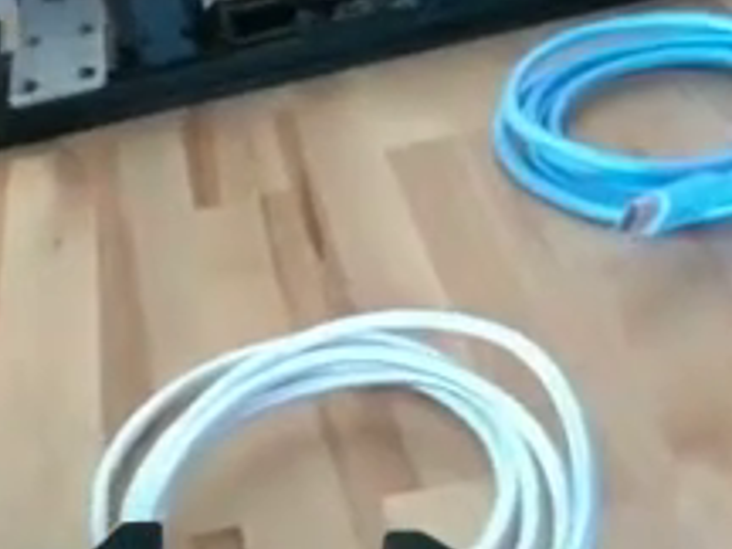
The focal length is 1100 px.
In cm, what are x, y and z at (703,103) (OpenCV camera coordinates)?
(13.8, -7.0, 50.3)

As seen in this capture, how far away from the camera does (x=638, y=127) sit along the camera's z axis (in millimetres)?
494

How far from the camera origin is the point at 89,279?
46.0 centimetres

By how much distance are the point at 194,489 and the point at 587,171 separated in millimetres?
198

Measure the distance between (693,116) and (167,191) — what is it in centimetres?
22.7

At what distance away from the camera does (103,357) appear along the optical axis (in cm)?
41.8

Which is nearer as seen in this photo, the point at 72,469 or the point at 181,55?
the point at 72,469

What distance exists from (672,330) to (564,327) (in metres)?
0.035

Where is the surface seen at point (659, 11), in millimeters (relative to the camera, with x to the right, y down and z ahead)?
(136, -124, 572)

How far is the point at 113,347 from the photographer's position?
0.423m

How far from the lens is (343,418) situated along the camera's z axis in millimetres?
380

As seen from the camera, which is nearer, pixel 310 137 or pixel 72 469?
pixel 72 469

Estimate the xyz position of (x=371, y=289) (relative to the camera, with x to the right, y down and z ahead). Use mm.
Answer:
(0, 7, 433)

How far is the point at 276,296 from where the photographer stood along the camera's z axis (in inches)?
17.19

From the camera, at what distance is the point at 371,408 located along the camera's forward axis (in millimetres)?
383

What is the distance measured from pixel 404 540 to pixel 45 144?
497 millimetres

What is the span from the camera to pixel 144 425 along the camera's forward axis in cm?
37.9

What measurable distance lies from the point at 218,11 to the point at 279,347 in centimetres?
24.5

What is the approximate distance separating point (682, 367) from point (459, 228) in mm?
111

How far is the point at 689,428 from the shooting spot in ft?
1.185
